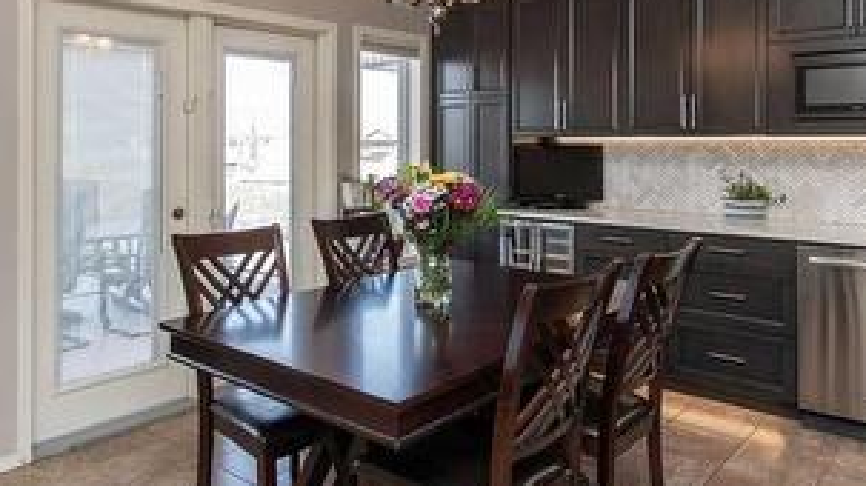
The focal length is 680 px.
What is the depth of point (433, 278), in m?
2.44
